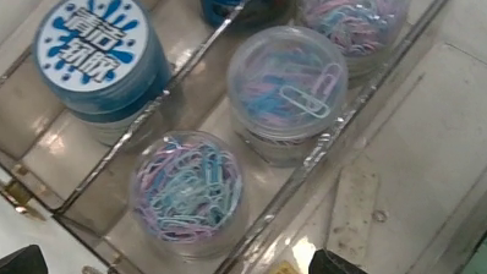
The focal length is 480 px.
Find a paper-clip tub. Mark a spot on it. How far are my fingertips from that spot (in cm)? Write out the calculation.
Where the fingertips would meet: at (175, 261), depth: about 14.9 cm
Paper-clip tub: at (186, 182), depth: about 23.5 cm
Forward = object depth - fingertip depth = 23.5 - 14.9 = 8.6 cm
Right of the fingertips: about 0.2 cm
Down from the fingertips: about -2.9 cm
Straight-line distance = sqrt(forward^2 + right^2 + down^2) = sqrt(8.6^2 + 0.2^2 + (-2.9)^2) = 9.1 cm
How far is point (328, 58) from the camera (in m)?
0.235
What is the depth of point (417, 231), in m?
0.261
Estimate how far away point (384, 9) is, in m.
0.243
